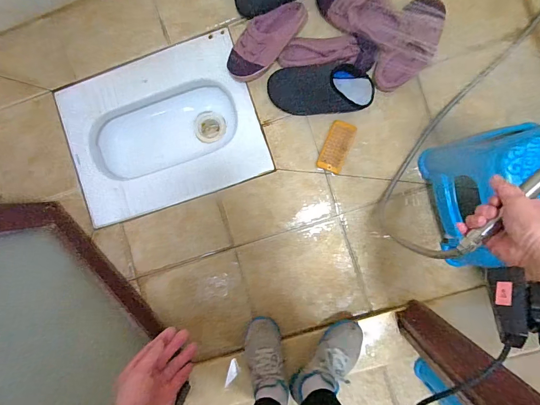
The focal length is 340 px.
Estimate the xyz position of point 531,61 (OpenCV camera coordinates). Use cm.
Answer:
(64.8, -35.1, 88.8)

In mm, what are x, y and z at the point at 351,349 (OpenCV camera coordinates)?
(201, 366, 855)

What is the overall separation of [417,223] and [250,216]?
0.43 metres

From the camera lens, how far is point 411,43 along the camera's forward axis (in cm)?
86.4

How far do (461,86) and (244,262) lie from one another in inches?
28.42

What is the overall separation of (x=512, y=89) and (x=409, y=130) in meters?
0.25

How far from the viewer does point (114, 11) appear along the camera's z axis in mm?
847

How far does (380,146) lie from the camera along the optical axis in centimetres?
90.0

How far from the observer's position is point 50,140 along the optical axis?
0.93m

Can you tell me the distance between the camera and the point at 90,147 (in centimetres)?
93.6

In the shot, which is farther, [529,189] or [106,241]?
[106,241]

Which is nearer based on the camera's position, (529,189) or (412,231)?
(529,189)

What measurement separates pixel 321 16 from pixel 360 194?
0.48 m

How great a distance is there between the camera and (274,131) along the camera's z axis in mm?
921

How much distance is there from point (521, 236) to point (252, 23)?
0.78 meters

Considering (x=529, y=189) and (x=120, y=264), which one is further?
(x=120, y=264)

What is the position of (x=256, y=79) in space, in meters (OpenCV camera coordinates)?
(-0.037, -0.325, 0.892)

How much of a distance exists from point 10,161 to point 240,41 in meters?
0.71

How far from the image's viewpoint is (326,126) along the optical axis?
901 mm

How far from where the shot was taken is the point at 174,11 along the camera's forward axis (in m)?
0.89

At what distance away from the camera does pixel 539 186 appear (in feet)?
1.36
